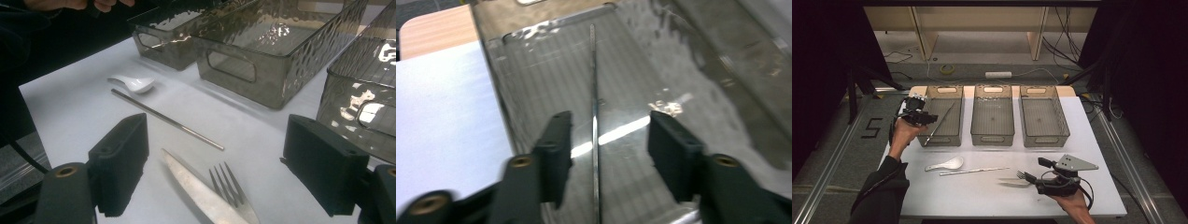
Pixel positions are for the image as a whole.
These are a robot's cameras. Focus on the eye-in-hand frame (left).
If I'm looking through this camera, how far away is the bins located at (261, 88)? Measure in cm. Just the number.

25.0

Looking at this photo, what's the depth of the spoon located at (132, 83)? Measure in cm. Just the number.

35.0

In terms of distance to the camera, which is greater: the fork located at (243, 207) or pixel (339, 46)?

pixel (339, 46)

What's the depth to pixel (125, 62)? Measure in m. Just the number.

0.444

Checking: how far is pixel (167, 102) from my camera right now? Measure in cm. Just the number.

31.0

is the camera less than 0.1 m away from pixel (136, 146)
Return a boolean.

true

